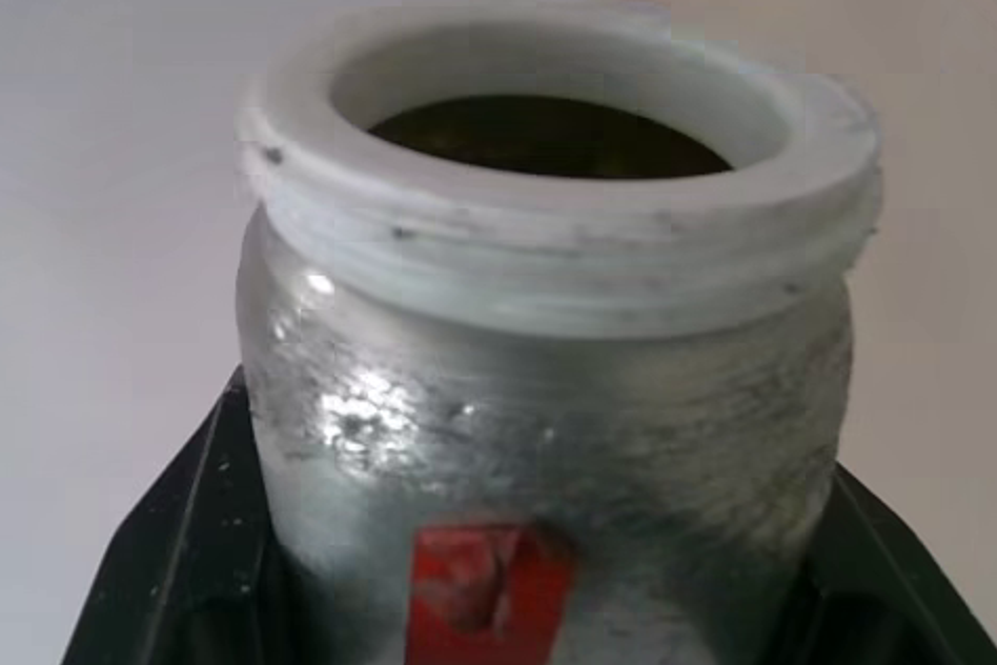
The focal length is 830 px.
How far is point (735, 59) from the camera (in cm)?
6.3
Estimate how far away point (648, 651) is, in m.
0.060
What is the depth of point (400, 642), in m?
0.060
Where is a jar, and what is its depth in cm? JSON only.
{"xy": [592, 356], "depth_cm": 5.2}
